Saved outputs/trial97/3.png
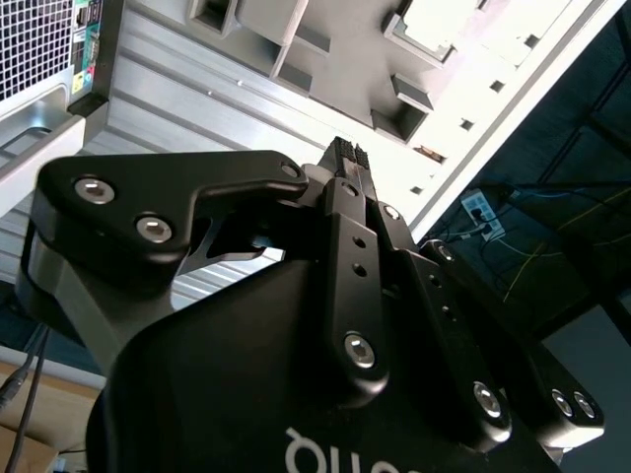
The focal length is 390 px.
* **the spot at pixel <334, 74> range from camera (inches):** 13.0
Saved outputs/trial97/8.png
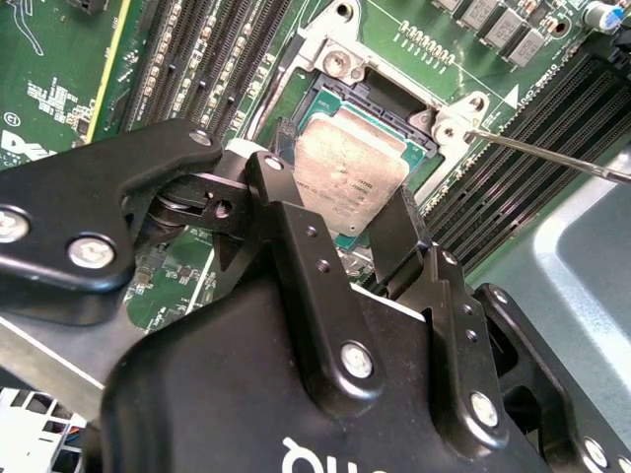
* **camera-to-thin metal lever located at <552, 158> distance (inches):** 4.2
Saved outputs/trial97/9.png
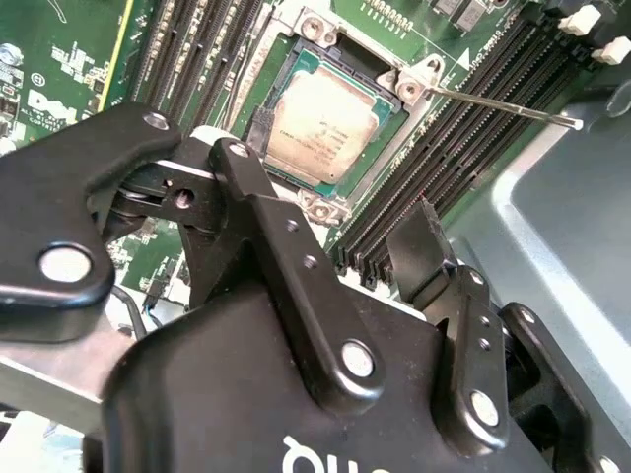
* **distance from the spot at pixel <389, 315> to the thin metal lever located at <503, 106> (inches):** 3.3
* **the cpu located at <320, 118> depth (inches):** 6.6
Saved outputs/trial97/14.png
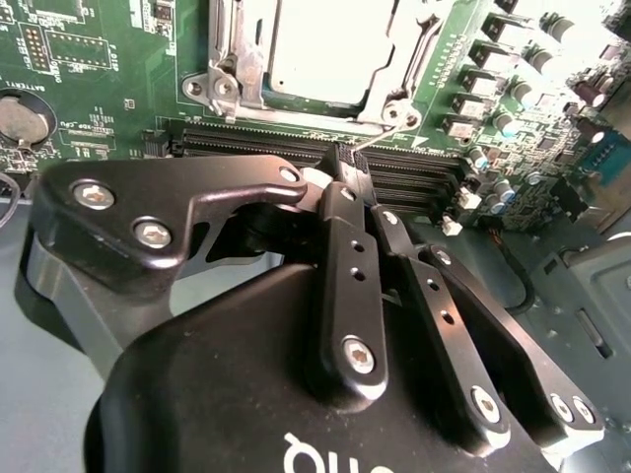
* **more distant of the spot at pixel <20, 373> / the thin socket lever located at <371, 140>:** thin socket lever located at <371, 140>
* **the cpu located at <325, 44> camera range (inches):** 5.6
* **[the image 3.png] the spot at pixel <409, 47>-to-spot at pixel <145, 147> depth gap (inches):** 3.4
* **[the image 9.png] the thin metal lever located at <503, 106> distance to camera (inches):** 5.0
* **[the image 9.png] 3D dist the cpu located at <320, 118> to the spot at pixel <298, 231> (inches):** 3.6
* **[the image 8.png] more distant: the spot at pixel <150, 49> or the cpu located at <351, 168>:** cpu located at <351, 168>
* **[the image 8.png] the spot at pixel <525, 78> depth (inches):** 5.3
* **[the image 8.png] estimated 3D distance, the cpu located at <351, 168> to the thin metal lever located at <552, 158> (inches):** 2.5
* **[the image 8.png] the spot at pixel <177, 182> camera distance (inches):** 4.1
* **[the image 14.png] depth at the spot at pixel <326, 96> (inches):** 6.2
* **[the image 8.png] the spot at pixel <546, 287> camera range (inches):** 6.2
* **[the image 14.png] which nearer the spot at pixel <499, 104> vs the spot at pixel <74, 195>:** spot at pixel <74, 195>
